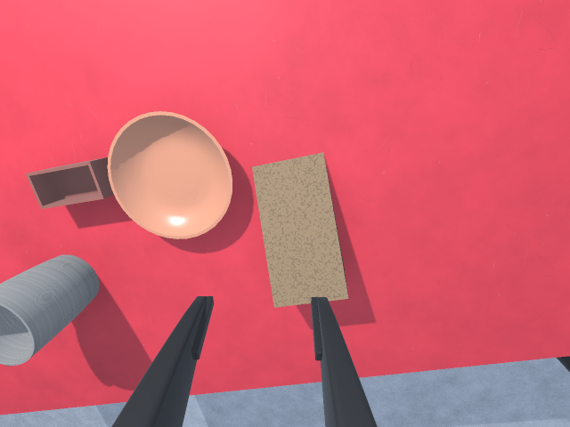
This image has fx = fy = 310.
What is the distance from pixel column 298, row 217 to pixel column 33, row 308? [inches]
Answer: 9.8 in
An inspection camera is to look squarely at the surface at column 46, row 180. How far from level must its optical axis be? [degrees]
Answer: 0°
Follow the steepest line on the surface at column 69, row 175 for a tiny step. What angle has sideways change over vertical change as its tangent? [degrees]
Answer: 90°
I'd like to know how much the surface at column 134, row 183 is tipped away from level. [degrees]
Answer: 34°
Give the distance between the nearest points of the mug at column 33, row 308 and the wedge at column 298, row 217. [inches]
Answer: 8.0 in
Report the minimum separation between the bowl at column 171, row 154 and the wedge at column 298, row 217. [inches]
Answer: 0.9 in
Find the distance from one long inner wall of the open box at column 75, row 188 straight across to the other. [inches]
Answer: 1.2 in
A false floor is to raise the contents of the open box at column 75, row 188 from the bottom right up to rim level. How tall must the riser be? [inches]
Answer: 0.9 in
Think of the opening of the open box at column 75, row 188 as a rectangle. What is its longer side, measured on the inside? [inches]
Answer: 2.5 in
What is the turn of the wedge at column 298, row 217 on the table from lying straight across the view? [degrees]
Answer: 78°
